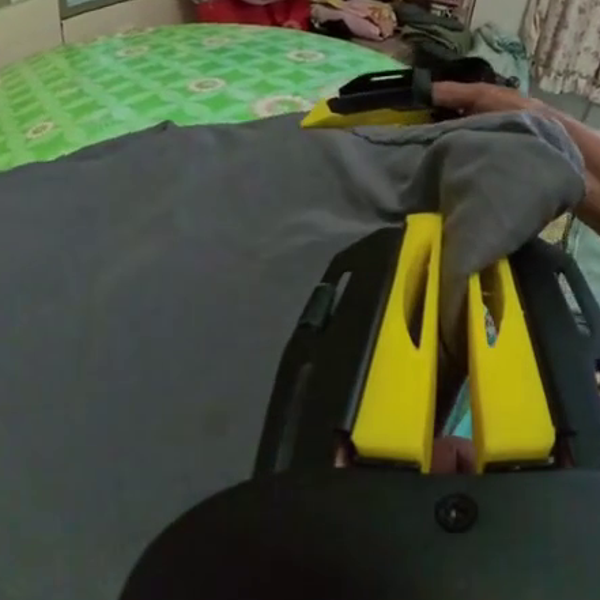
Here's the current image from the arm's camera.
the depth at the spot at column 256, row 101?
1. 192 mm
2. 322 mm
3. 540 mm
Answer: 3
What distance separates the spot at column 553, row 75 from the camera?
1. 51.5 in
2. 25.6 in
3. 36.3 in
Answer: 1
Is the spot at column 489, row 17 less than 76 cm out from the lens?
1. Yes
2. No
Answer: 2
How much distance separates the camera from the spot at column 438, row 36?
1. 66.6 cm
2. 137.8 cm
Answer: 2
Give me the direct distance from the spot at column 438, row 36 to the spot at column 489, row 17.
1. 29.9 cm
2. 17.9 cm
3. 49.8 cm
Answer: 3
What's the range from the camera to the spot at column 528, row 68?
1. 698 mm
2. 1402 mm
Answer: 2
